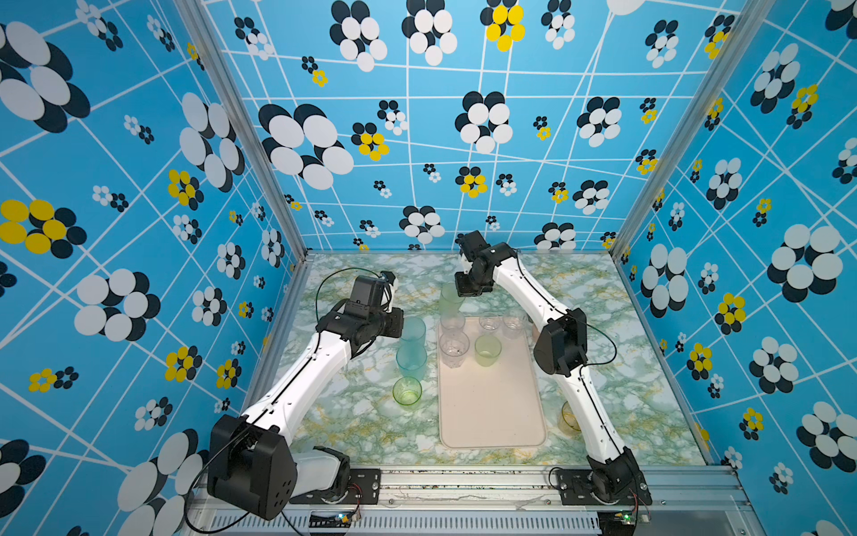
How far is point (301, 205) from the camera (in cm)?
111.1
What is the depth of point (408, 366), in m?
0.941
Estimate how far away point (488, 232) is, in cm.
121.3
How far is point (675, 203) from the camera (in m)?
0.963
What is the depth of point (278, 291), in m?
1.133
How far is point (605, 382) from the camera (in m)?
0.914
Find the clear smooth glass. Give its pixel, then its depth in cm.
(453, 345), 95.7 cm
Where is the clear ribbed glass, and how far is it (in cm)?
(489, 323), 100.9 cm
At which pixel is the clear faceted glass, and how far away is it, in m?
(514, 320), 1.009 m
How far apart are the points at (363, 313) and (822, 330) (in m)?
0.843
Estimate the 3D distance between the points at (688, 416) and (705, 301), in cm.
31.7
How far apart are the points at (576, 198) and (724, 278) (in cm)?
46.1
